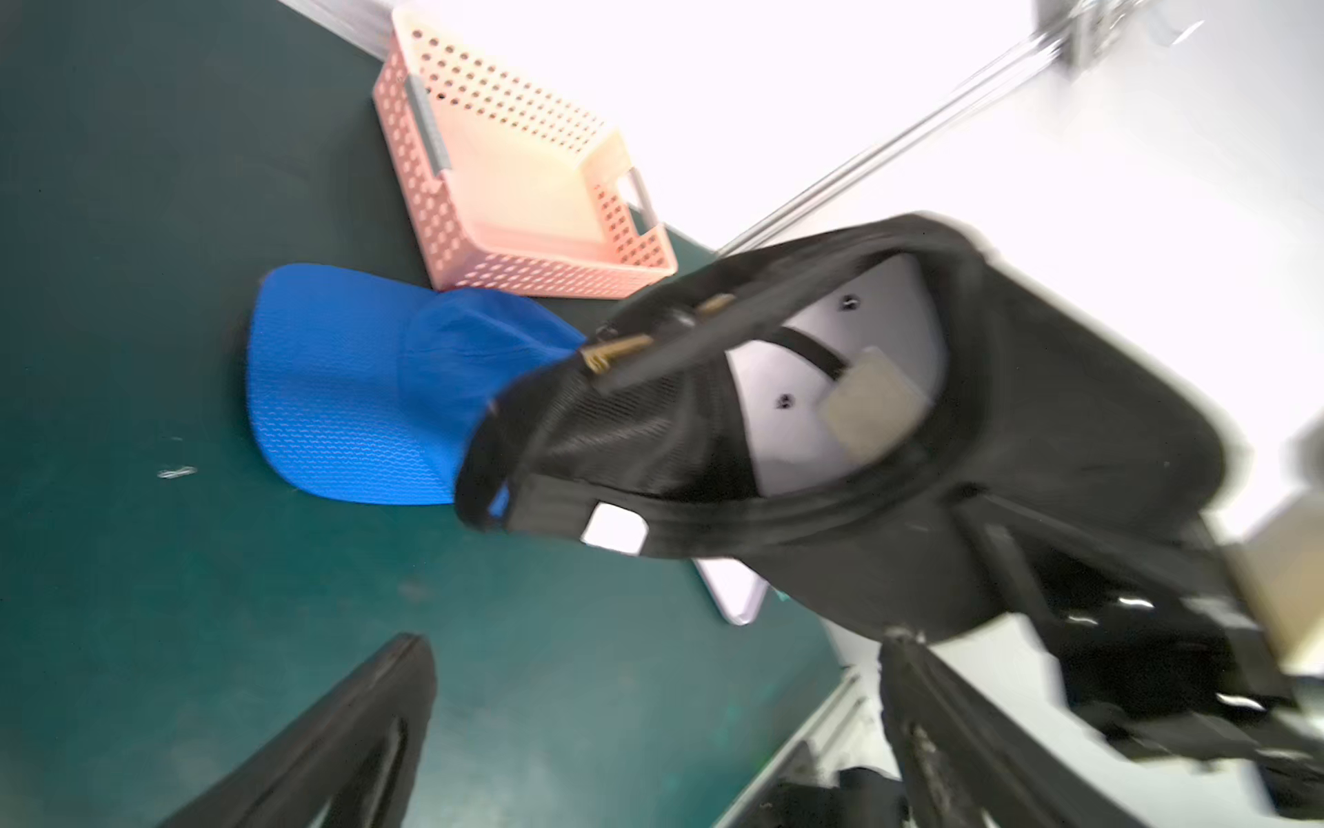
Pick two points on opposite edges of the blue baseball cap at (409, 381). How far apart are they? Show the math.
True size ≈ 15.9 cm
Endpoints: (392, 503), (423, 288)
Apparent size = √((423 − 392)² + (503 − 288)²) = 217 px
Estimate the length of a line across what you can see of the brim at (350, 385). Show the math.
True size ≈ 15.3 cm
Endpoints: (350, 270), (350, 500)
Apparent size = 500 − 270 = 230 px
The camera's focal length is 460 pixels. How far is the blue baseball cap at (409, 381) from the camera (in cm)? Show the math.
Distance = focal length × true size ÷ apparent size = 460 × 15.9 ÷ 217 = 33.7 cm
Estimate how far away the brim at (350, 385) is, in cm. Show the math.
Distance = focal length × true size ÷ apparent size = 460 × 15.3 ÷ 230 = 30.6 cm
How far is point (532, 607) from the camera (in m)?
0.378
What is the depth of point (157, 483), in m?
0.244
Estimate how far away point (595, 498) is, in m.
0.209
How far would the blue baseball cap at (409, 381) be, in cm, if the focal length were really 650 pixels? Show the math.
Distance = focal length × true size ÷ apparent size = 650 × 15.9 ÷ 217 = 47.6 cm
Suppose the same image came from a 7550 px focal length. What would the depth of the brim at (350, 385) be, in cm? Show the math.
Distance = focal length × true size ÷ apparent size = 7550 × 15.3 ÷ 230 = 502.2 cm
